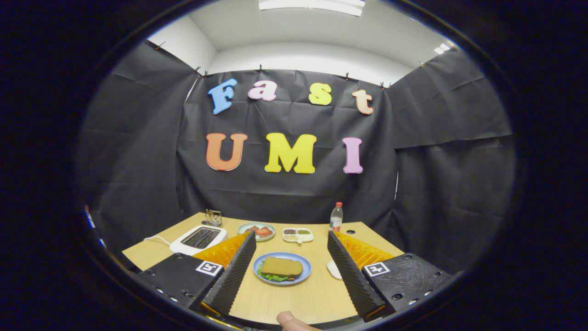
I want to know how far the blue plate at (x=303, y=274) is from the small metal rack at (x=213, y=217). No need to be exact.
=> 54 centimetres
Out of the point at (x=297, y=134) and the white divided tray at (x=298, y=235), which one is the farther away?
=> the point at (x=297, y=134)
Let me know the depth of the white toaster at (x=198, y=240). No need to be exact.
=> 30 centimetres
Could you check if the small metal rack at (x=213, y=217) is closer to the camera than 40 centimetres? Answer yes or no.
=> no
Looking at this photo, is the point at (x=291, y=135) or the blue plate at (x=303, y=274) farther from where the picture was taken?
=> the point at (x=291, y=135)
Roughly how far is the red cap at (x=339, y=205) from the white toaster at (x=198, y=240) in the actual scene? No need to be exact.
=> 62 centimetres
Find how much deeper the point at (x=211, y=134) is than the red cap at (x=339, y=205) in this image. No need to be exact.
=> 27 centimetres
